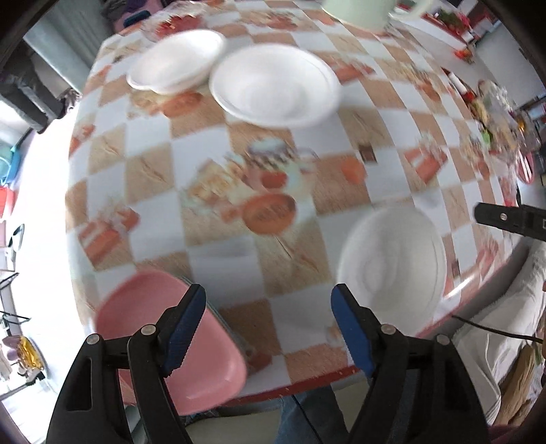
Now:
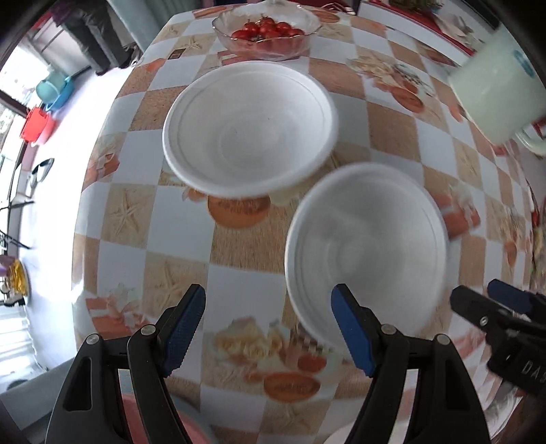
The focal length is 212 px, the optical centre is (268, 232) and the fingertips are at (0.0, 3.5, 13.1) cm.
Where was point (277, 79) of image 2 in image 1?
[188, 38]
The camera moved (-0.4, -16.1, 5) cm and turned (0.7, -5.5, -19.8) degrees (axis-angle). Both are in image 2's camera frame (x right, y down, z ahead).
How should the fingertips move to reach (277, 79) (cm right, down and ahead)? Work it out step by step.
In image 1: (188, 38)
Lens distortion: too large to triangulate
Depth ≈ 15.0 cm
Right of the camera ≈ 0.8 cm
Down from the camera ≈ -13.4 cm
From the fingertips = (right, down, depth) − fingertips = (0.8, -13.4, 15.0) − (0.0, 3.5, 13.1) = (0.8, -16.9, 1.9) cm
Between the fingers? no
